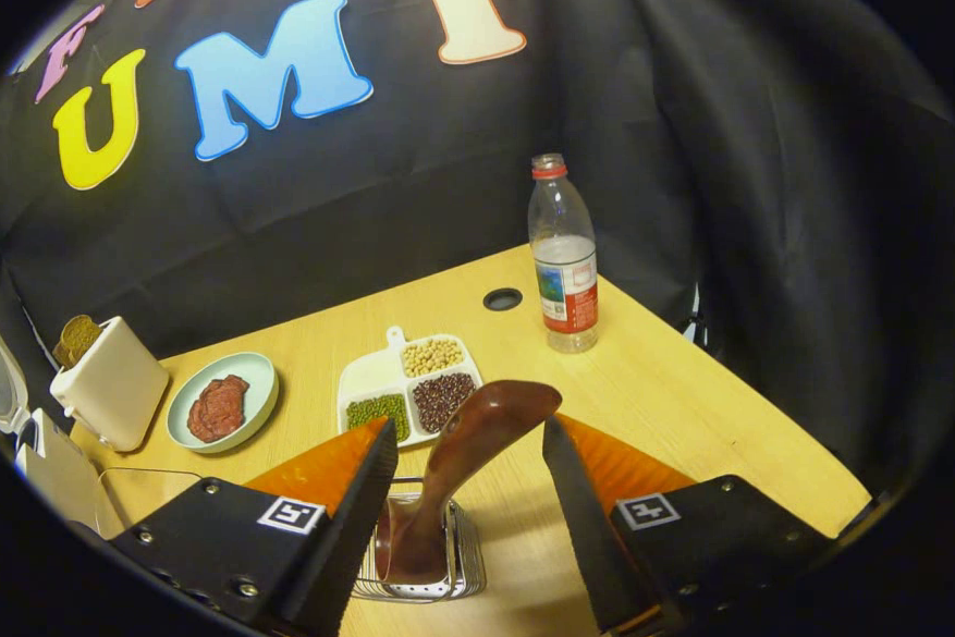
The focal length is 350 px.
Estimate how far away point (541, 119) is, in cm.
57.4
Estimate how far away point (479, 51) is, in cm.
50.3
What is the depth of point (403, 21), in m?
0.454
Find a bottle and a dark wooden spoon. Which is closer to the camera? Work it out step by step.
Bottle: pixel (559, 220), depth ≈ 28.2 cm
Dark wooden spoon: pixel (511, 411), depth ≈ 9.7 cm
Comparison: 9.7 < 28.2
Answer: dark wooden spoon
